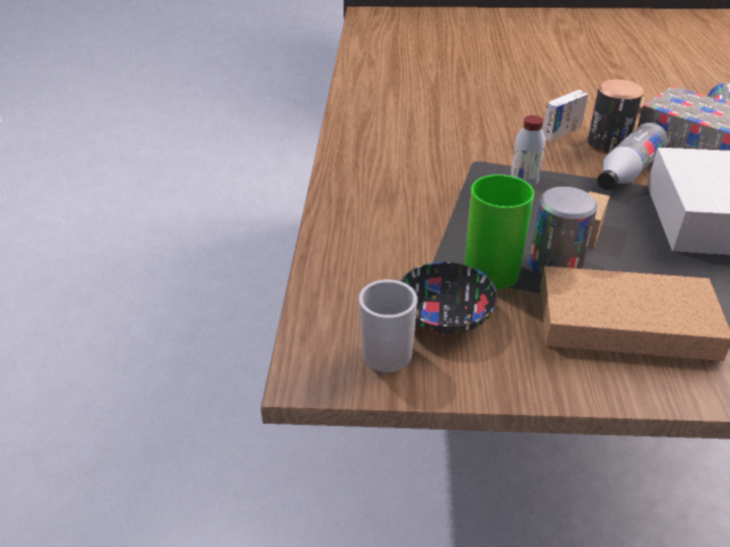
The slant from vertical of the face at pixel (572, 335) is 0°.
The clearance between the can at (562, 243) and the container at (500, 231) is 16 mm.
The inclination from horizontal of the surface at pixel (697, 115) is 1°.
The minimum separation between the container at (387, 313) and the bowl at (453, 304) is 10 mm.
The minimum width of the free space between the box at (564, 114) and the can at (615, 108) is 35 mm.
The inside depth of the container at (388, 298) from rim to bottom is 85 mm.
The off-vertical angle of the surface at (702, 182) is 90°.
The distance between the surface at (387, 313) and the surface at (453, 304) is 112 mm.
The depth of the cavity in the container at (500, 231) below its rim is 126 mm.
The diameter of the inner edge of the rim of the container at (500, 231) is 75 mm.
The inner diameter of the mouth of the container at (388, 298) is 58 mm.
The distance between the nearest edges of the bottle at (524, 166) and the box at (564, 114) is 127 mm.
